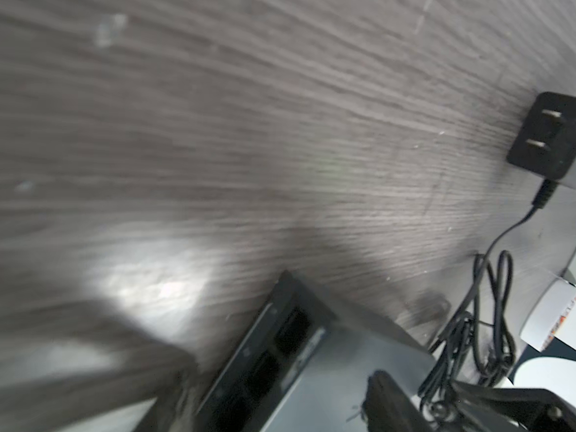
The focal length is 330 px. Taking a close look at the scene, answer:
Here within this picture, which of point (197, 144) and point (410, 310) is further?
point (410, 310)

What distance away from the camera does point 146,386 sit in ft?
0.299

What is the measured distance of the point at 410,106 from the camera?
4.21 inches

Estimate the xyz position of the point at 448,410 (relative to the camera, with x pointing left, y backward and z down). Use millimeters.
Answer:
(-78, -168, 89)

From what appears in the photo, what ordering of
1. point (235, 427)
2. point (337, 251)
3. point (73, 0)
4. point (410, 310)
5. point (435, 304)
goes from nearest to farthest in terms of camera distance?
point (73, 0)
point (235, 427)
point (337, 251)
point (410, 310)
point (435, 304)

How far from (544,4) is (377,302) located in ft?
0.431

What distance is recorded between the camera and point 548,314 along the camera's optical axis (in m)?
0.425

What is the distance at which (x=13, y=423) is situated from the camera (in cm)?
7.2

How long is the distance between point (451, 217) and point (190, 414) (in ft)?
0.457

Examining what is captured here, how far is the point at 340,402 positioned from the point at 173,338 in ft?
0.192

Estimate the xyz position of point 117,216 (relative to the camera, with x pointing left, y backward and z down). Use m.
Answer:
(0.034, -0.066, 0.000)

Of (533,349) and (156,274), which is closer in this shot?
(156,274)

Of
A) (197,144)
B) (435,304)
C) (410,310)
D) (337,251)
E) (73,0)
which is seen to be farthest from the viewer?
(435,304)

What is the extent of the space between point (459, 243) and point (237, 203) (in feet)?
0.492

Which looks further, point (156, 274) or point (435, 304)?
point (435, 304)

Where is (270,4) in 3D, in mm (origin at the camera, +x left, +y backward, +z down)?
(4, -66, -40)

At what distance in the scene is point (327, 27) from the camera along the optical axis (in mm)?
76

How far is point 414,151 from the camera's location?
0.393 ft

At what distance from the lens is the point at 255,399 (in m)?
0.092

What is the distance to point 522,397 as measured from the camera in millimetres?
186

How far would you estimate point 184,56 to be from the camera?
0.198 feet

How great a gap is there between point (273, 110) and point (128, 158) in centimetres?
3.4

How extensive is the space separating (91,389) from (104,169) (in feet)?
0.176
